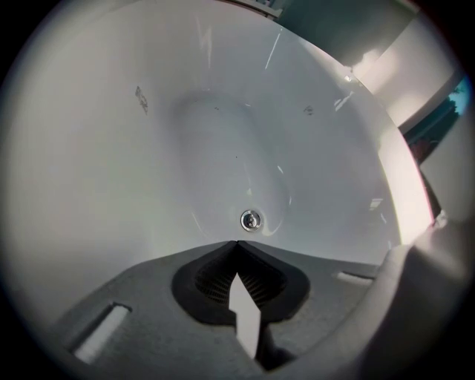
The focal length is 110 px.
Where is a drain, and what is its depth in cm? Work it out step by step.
Pixel: (251, 220)
Edges: (250, 210), (250, 231)
Apparent size = 231 − 210 = 21 px
Physical size ≈ 6.8 cm
Distance = focal length × physical size ÷ apparent size = 110 × 6.8 ÷ 21 = 35.6 cm
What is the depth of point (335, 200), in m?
0.27
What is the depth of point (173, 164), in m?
0.34
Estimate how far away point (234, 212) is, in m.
0.34
